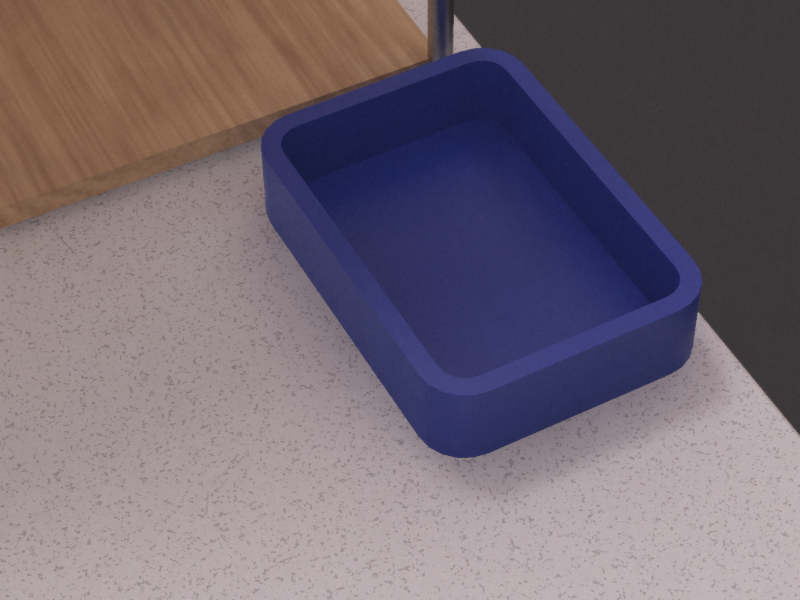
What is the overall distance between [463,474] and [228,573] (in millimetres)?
82

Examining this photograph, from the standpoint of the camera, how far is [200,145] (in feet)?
2.52

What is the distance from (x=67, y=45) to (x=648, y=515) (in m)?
0.29

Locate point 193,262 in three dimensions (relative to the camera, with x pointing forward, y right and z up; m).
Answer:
(0.741, -0.072, 0.013)

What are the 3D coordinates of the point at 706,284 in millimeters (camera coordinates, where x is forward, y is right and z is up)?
(1618, 234, 12)

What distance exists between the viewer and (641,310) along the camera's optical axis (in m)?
0.68

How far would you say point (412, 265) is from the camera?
2.410 feet

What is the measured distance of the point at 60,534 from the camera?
66.3cm

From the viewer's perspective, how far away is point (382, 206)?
0.75m

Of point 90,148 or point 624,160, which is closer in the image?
point 90,148

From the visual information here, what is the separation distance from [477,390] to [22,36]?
255 millimetres

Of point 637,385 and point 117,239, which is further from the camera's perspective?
point 117,239

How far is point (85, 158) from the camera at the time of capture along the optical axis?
758 mm

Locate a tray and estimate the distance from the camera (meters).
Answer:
[479,250], 0.739 meters

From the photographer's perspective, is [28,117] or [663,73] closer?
[28,117]

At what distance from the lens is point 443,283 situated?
28.69 inches

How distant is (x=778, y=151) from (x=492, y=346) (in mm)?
1052

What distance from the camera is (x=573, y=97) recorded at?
1.76m
